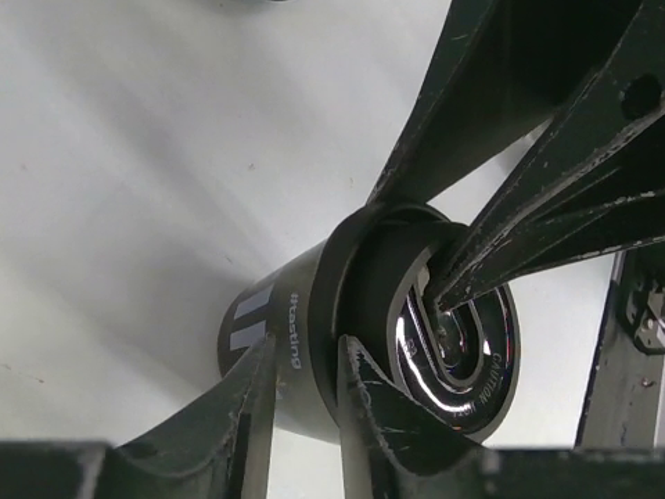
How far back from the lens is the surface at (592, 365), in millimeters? Roughly 462 mm
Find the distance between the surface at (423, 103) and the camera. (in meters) Roughly 0.180 m
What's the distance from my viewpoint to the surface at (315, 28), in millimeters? Roughly 316 mm
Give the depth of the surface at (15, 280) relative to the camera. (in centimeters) Roughly 19.4 cm
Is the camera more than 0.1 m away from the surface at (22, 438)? Yes
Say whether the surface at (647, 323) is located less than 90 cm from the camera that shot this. Yes
